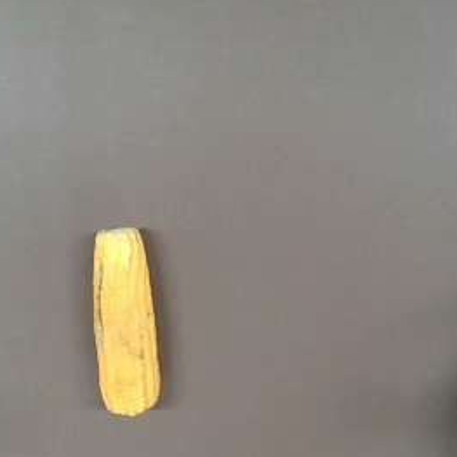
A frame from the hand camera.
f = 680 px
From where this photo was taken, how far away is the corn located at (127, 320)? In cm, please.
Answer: 53.8 centimetres.
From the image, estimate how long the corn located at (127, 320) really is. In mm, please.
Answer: 153 millimetres.
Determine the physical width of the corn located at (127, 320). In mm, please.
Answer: 52 millimetres.
